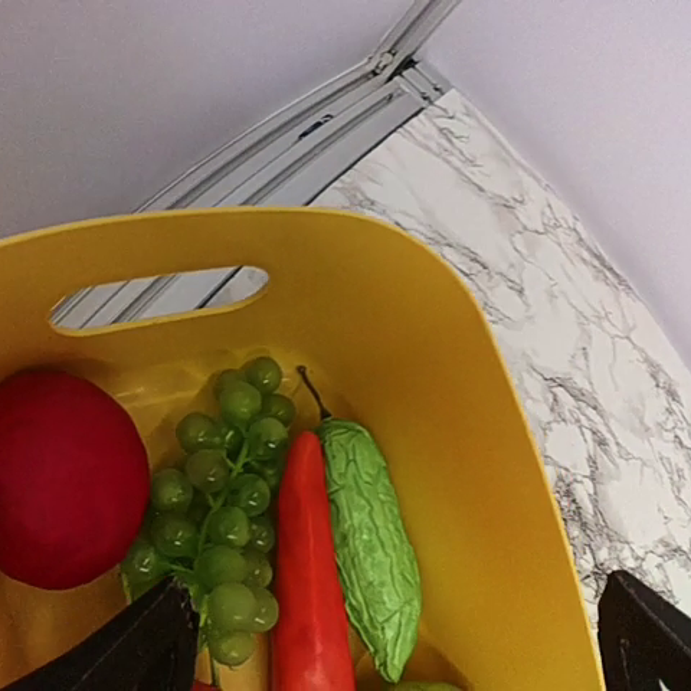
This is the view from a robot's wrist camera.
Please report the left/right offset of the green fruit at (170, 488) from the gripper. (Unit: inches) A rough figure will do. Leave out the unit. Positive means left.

+4

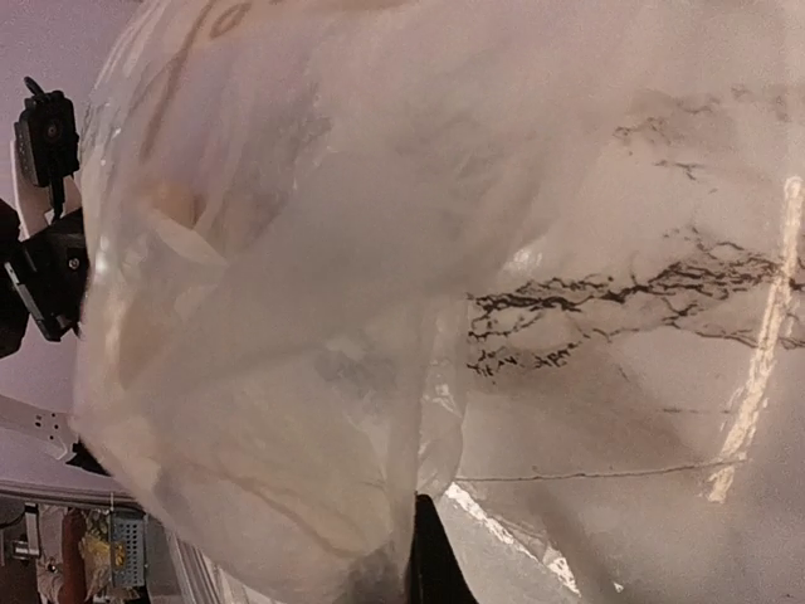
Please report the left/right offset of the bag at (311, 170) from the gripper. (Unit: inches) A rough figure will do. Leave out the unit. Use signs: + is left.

+2

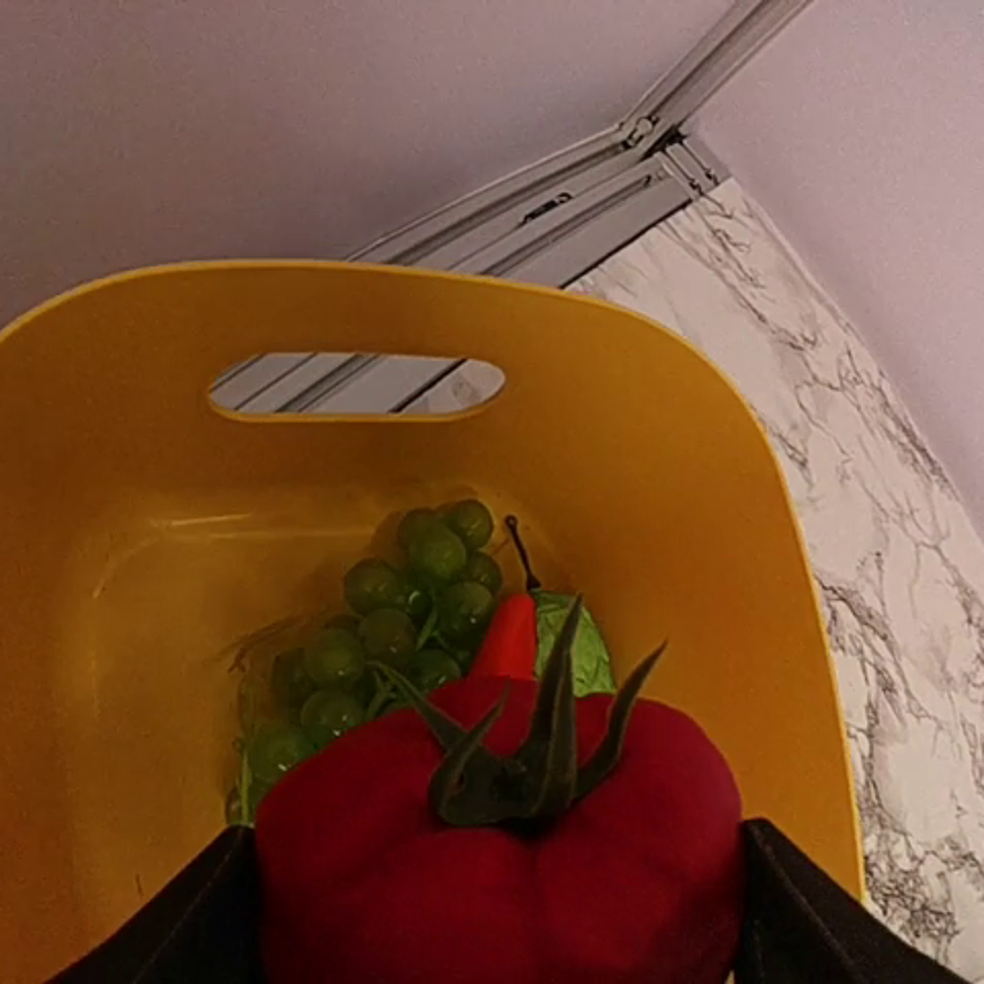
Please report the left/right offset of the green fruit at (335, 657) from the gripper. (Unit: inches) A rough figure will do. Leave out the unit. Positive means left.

+2

